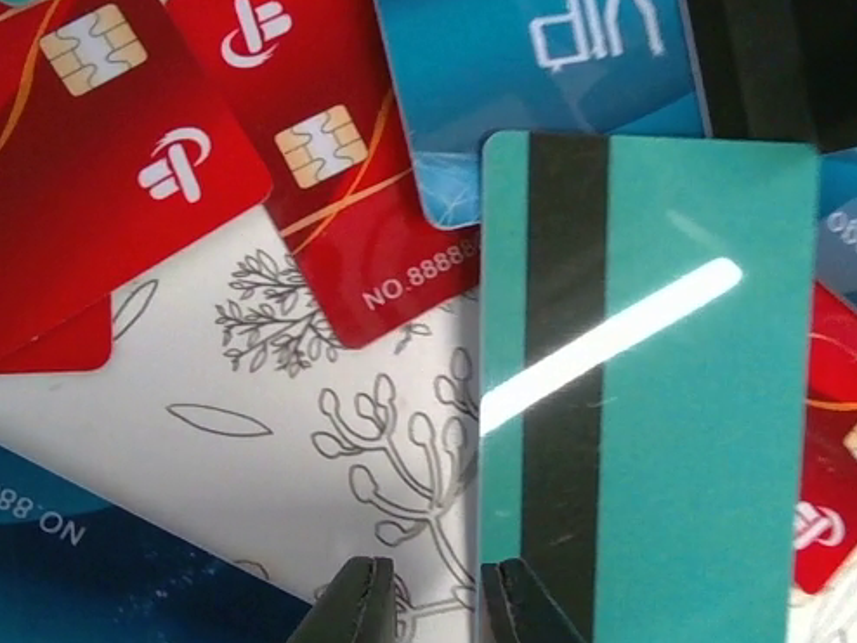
As the camera sees it, on which side, right or left, is the red card at column 278, row 19 free to be touched without a sideways swipe also catching the blue VIP card at column 528, row 0?
=> left
If the red card at column 278, row 19 were spun around to face directly away from the blue VIP card at column 528, row 0, which side of the picture would it be facing, right or left?
=> left
